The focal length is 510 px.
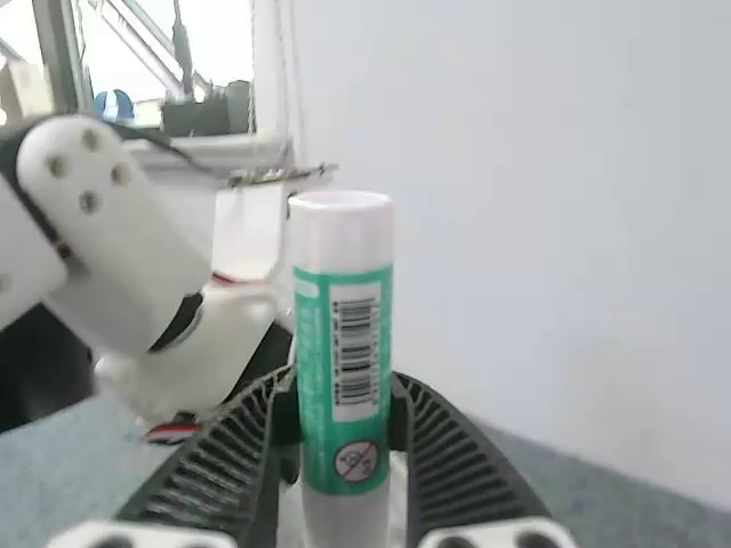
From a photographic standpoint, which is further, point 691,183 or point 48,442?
point 48,442

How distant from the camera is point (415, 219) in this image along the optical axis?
21.30 inches

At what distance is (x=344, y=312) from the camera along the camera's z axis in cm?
9.6

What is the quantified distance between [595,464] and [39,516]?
1.617ft

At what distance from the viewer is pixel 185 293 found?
15.6 cm

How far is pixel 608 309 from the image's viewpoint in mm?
442

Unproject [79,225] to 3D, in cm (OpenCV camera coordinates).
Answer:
(-7.1, -1.2, 12.3)

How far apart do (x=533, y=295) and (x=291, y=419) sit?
40.3 cm

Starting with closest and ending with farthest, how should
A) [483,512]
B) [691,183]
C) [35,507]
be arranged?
[483,512] → [691,183] → [35,507]

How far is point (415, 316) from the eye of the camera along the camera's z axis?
0.577 metres

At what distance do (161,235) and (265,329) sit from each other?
1.90 inches

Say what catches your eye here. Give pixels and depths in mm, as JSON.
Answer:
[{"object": "green-and-white glue stick", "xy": [340, 331], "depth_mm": 98}]

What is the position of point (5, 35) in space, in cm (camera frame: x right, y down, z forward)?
(-118.2, -75.9, 161.7)

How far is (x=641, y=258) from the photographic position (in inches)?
16.28

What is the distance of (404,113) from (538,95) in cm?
13.8

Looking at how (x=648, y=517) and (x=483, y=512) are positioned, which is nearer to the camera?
(x=483, y=512)

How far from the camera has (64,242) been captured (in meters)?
0.127

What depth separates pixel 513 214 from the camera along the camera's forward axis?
47.0 centimetres
